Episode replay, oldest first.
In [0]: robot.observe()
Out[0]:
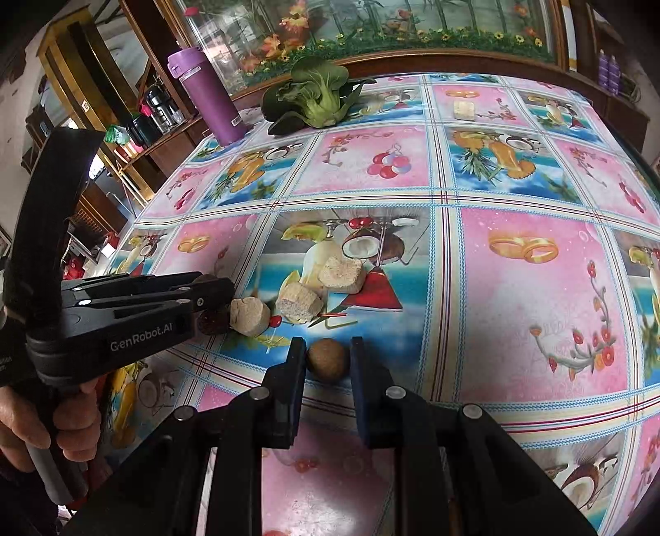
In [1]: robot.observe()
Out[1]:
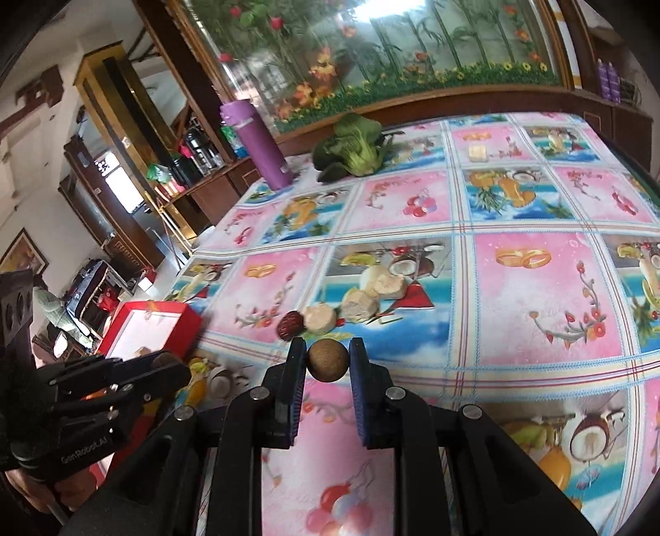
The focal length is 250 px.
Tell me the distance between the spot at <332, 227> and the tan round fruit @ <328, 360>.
22.4 centimetres.
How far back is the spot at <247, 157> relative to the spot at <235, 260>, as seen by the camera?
96.3 centimetres.
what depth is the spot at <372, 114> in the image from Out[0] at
28.7 centimetres.
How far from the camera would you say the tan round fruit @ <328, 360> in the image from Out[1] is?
10.8 centimetres.
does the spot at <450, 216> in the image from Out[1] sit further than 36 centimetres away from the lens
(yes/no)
No.
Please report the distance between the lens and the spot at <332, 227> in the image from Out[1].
30.9 centimetres.
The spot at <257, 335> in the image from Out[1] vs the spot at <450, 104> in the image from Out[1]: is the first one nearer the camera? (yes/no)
Yes.
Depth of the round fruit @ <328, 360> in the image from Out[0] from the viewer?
10.8 centimetres.
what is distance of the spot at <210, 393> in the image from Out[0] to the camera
13.7 centimetres.
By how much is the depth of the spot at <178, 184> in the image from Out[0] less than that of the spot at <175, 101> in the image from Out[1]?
271.9 centimetres.
